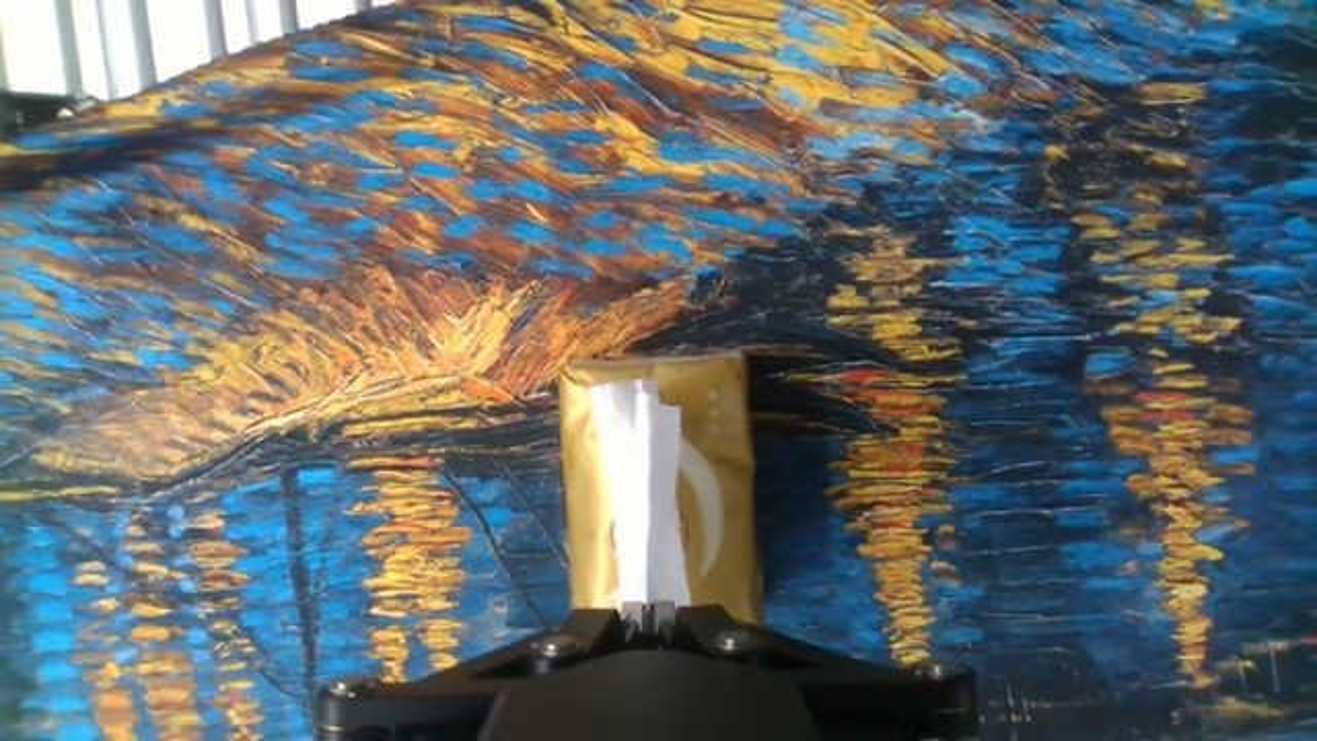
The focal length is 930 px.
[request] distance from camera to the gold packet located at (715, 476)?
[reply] Depth: 419 millimetres.
